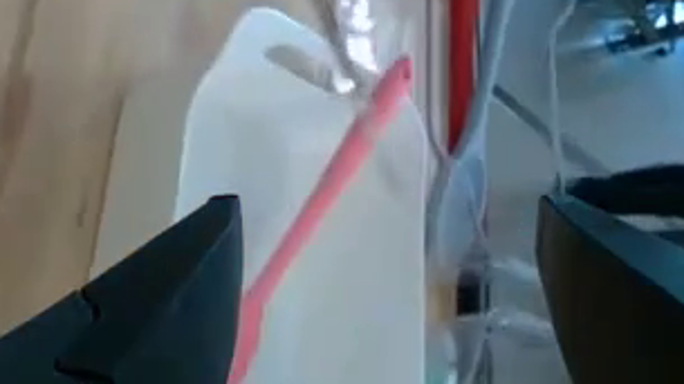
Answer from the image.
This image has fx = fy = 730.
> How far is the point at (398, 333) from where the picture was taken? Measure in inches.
14.2 in
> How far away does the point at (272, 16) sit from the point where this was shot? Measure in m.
0.303 m
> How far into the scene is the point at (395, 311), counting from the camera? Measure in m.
0.365 m
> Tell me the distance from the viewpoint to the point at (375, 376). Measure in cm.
36.1 cm
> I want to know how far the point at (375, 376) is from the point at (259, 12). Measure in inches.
7.1 in
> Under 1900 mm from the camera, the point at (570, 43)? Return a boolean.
false
